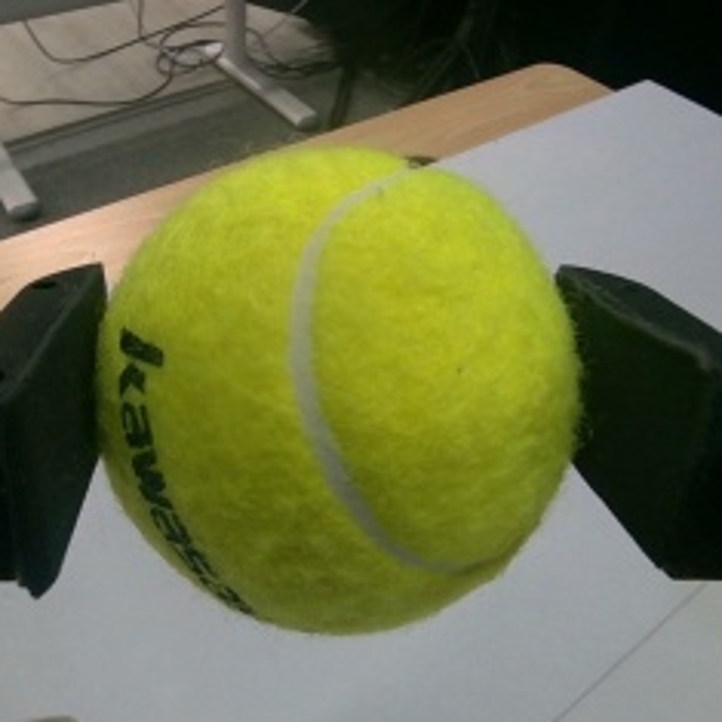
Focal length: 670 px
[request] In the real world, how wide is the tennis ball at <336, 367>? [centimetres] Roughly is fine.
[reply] 7
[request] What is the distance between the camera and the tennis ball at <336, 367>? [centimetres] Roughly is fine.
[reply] 8
